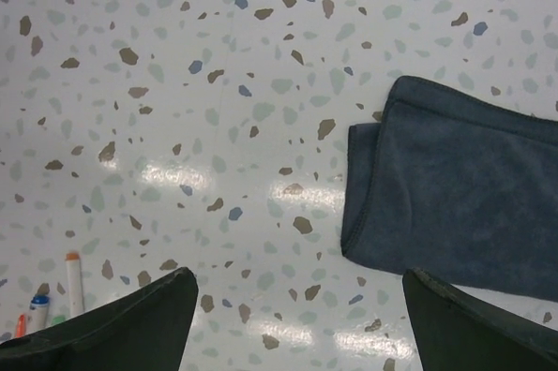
How far does the blue-grey cloth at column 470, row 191 sit to either side of the jaws in inches? Answer: right 6.8
What is the projected distance from the fingertips to the blue-grey cloth along the approach direction in inches? Digits only. Answer: 7.3
